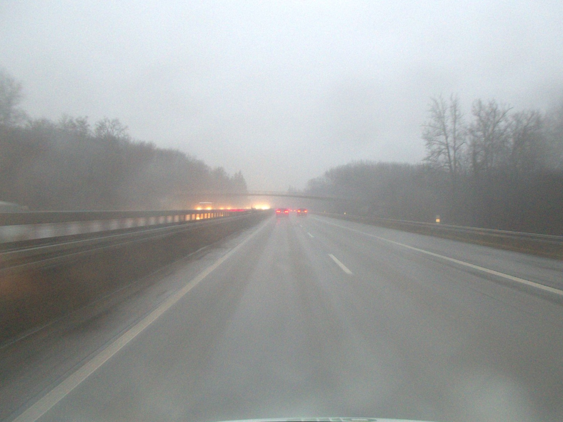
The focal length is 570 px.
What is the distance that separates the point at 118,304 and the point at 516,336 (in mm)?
5800

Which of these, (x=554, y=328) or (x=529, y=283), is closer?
(x=554, y=328)

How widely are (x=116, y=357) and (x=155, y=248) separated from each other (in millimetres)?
7578

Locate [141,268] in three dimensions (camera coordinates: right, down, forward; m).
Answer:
(-2.73, 1.07, 11.24)

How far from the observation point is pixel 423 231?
36.9m

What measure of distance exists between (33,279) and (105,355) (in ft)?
13.3

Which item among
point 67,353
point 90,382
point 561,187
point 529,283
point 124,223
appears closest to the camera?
point 90,382

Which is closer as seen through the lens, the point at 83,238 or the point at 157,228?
the point at 83,238

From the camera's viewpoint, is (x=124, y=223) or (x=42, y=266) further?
(x=124, y=223)

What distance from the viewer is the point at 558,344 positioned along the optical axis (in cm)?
647

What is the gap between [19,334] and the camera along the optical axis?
243 inches

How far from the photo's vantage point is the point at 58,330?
7.09m

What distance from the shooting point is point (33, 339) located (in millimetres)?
6376

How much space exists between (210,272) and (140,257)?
265cm

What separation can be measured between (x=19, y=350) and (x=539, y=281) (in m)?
10.6

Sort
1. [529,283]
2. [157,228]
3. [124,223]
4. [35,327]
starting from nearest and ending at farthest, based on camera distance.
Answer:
[35,327]
[529,283]
[124,223]
[157,228]

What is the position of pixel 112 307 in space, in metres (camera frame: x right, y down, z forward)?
(-2.59, 1.41, 8.83)

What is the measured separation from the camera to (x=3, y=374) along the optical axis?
5361mm

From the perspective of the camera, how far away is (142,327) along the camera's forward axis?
24.1 feet

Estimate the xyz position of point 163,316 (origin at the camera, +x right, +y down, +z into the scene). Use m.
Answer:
(-1.66, 1.42, 8.08)

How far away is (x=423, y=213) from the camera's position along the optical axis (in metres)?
36.8

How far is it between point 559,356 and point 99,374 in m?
4.66

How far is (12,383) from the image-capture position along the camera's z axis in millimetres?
5237
